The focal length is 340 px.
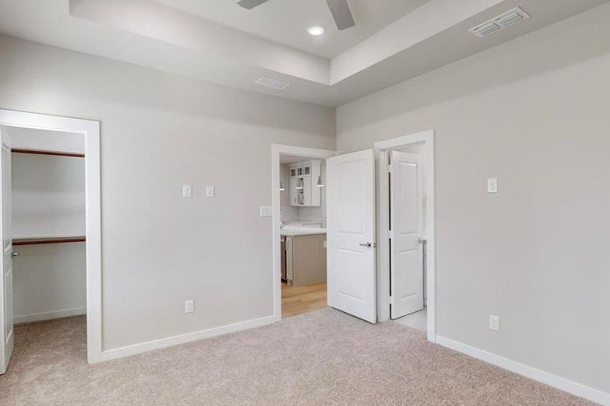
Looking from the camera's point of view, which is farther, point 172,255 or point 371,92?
point 371,92

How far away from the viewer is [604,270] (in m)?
2.43

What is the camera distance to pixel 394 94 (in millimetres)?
3817

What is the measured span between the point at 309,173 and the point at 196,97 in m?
4.06

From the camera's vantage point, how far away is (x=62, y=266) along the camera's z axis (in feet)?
13.1

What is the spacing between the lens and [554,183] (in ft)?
8.71

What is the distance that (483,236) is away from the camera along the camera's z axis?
3077 millimetres

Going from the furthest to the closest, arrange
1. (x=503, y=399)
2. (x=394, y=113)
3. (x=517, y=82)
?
(x=394, y=113) → (x=517, y=82) → (x=503, y=399)

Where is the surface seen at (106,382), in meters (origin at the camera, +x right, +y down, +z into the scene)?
(-1.54, 1.38, 2.52)

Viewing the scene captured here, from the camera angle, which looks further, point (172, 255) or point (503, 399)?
point (172, 255)

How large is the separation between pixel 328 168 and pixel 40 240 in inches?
139

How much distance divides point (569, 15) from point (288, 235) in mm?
4215

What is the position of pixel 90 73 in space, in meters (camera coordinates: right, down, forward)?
(-1.87, -1.13, 2.87)

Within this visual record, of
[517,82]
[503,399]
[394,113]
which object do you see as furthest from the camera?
[394,113]

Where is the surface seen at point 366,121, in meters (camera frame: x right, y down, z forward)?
(0.72, -0.97, 4.17)

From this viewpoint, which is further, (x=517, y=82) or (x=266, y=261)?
(x=266, y=261)

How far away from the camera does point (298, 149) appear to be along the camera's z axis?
4.18 meters

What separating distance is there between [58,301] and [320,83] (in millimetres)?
4022

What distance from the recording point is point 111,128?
2959 millimetres

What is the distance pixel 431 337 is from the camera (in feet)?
11.3

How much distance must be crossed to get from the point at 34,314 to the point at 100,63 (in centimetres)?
303

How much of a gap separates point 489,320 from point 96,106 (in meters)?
3.89

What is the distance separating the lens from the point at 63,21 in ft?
7.78
